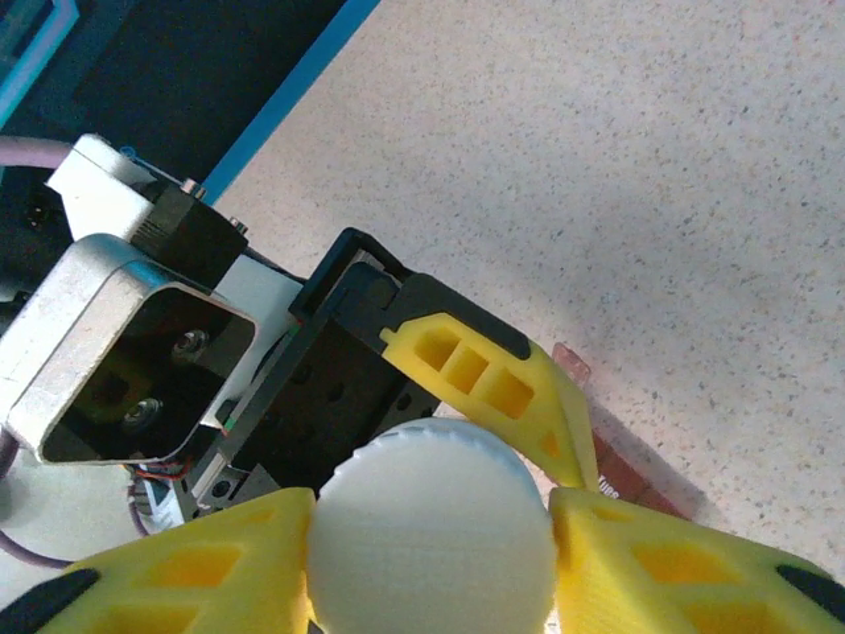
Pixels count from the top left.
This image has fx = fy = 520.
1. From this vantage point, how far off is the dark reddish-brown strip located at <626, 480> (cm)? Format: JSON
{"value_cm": 29.1}
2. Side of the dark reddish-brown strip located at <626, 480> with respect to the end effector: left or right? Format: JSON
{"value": "right"}
